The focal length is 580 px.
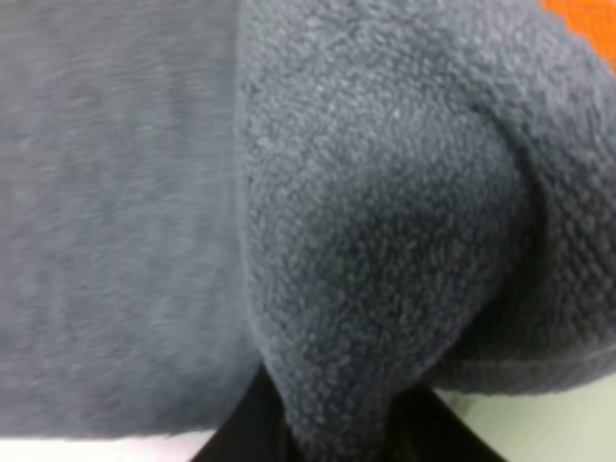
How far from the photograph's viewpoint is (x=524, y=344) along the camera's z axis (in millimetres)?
89
